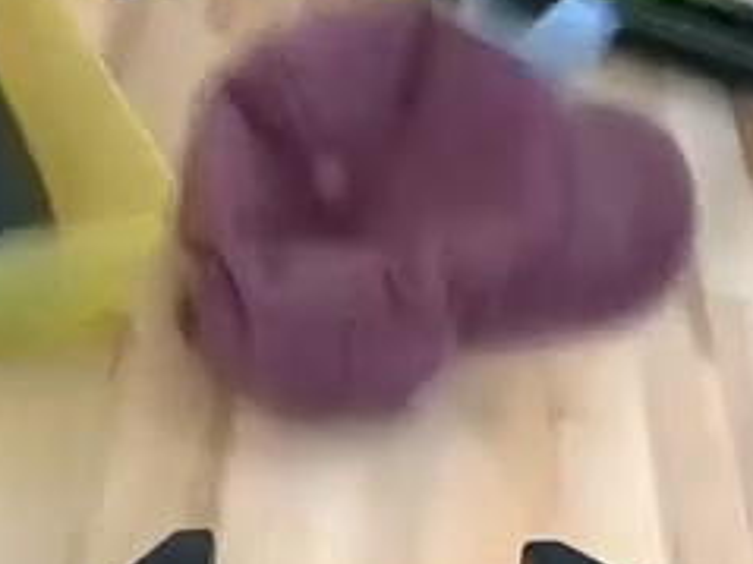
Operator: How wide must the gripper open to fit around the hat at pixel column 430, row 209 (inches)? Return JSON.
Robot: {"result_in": 5.8}
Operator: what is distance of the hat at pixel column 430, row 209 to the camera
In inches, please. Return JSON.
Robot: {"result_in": 17.1}
